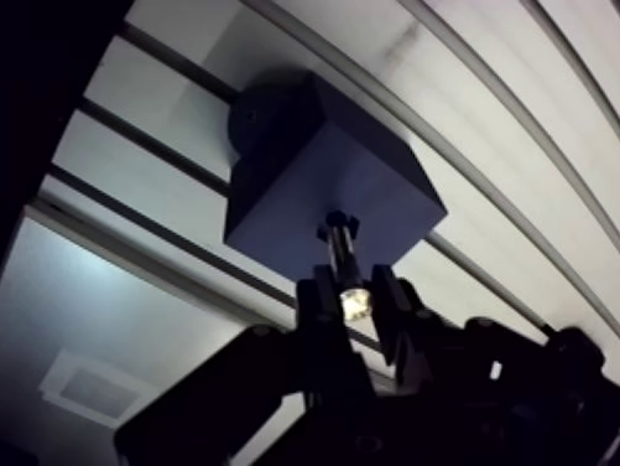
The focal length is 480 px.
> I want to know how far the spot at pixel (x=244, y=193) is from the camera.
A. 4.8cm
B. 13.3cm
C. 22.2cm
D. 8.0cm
C. 22.2cm
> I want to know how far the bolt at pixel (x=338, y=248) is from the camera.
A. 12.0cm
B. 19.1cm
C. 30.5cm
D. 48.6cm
B. 19.1cm
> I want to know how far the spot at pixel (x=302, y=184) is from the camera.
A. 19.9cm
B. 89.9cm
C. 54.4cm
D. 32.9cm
A. 19.9cm
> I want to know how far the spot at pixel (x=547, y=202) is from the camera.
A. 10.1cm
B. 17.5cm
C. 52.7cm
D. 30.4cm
D. 30.4cm
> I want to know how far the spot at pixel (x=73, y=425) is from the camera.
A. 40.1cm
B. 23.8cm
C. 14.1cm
A. 40.1cm
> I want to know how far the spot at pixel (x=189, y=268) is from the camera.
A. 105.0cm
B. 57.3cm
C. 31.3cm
C. 31.3cm
